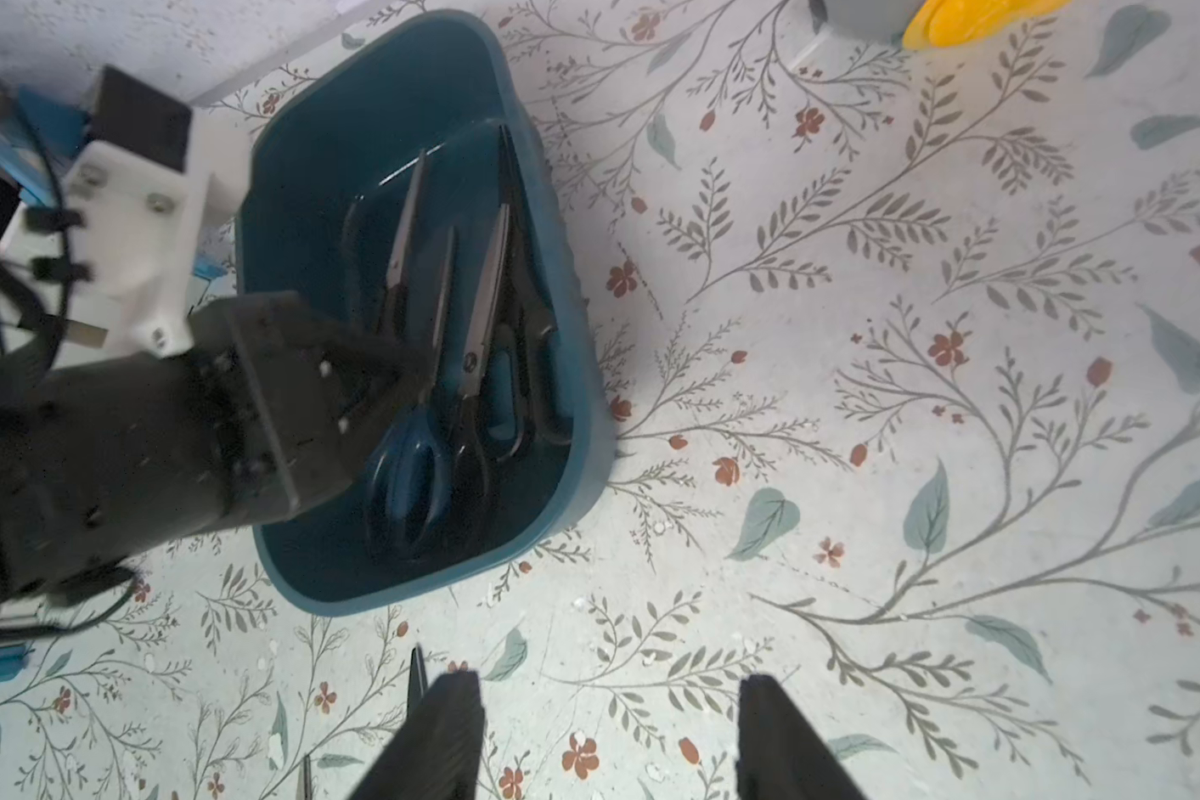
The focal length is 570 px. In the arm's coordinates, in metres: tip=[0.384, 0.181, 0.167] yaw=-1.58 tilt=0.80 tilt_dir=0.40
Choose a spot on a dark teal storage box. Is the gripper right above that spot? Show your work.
Dark teal storage box: pixel (425, 92)
Where the gripper would land: (749, 615)
Gap right in the image ≈ -0.154 m
Gap up in the image ≈ 0.250 m
Image right, in the arm's axes = (cos(yaw), sin(yaw)) = (cos(-1.58), sin(-1.58)) = (-0.009, -1.000)
Image up, in the arm's axes = (-sin(yaw), cos(yaw)) = (1.000, -0.009)
Move = gap right × image right + gap up × image up = -0.154 × (-0.009, -1.000) + 0.250 × (1.000, -0.009) = (0.251, 0.152) m
New position = tip + move = (0.384, 0.181) + (0.251, 0.152) = (0.635, 0.333) m
Distance to move = √(0.251² + 0.152²) = 0.293 m
Lined up (within 0.02 m)? 0.293 ≥ 0.02, so no
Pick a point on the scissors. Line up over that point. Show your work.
Scissors: pixel (527, 323)
Where the gripper would land: (749, 615)
Gap right in the image ≈ -0.102 m
Gap up in the image ≈ 0.127 m
Image right, in the arm's axes = (cos(yaw), sin(yaw)) = (cos(-1.58), sin(-1.58)) = (-0.009, -1.000)
Image up, in the arm's axes = (-sin(yaw), cos(yaw)) = (1.000, -0.009)
Move = gap right × image right + gap up × image up = -0.102 × (-0.009, -1.000) + 0.127 × (1.000, -0.009) = (0.128, 0.101) m
New position = tip + move = (0.384, 0.181) + (0.128, 0.101) = (0.512, 0.282) m
Distance to move = √(0.128² + 0.101²) = 0.163 m
Already lined up (within 0.02 m)? 0.163 ≥ 0.02, so no
